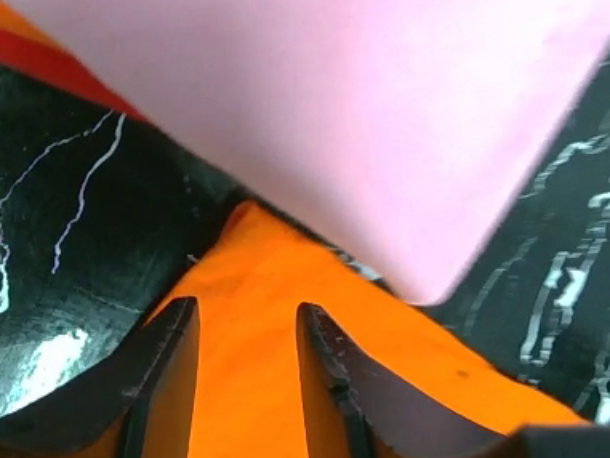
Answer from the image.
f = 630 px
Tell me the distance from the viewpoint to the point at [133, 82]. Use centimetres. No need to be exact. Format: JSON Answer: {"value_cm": 9}
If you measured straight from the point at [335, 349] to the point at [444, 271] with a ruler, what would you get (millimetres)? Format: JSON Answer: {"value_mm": 33}
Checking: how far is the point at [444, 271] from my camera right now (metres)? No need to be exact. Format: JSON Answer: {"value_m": 0.13}
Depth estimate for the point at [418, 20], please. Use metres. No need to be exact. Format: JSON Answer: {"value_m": 0.11}
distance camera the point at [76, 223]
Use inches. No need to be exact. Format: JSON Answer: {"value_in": 6}
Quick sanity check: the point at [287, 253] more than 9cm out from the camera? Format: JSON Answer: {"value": true}
